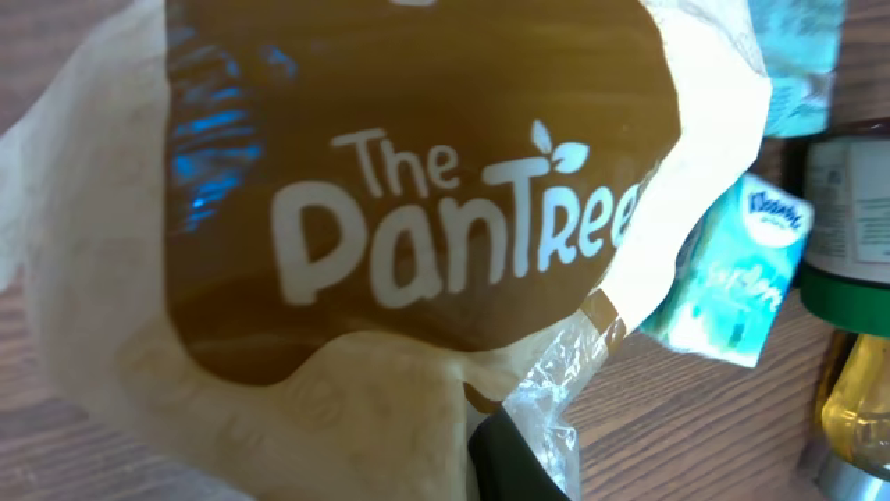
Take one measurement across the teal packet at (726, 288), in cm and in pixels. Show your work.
Actual span ≈ 7.5 cm
Endpoints: (695, 352), (777, 187)
Span in the image = √((777 - 695)² + (352 - 187)²) = 184 px
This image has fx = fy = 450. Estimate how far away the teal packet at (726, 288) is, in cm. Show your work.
Distance from the camera = focal length · actual span / span in the image = 450 · 7.5 / 184 = 18.3 cm
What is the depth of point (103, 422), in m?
0.148
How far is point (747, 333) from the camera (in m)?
0.191
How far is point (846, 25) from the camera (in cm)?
20.8
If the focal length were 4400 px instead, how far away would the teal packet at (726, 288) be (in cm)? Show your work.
Distance from the camera = focal length · actual span / span in the image = 4400 · 7.5 / 184 = 179.3 cm
